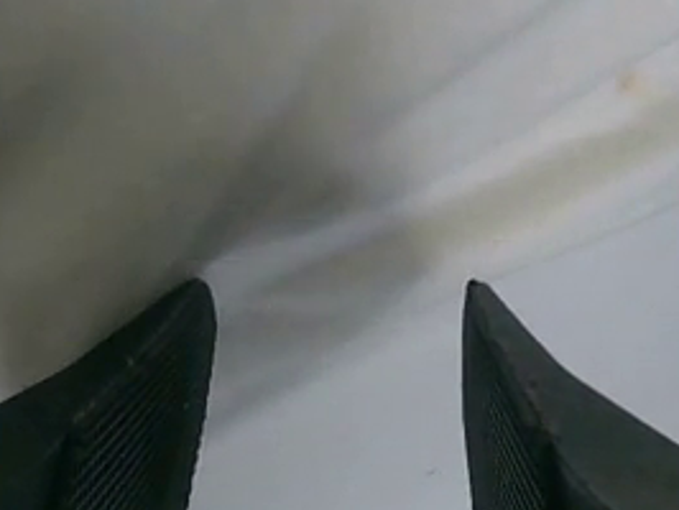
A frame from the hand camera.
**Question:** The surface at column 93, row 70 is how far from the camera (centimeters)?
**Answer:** 12.4 centimeters

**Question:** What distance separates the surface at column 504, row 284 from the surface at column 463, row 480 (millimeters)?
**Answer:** 57 millimeters

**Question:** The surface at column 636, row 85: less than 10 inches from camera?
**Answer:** yep

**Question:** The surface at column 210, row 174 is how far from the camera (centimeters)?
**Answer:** 14.3 centimeters

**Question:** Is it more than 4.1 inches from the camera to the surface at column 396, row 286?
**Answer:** yep

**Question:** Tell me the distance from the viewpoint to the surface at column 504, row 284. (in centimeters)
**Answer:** 20.3 centimeters

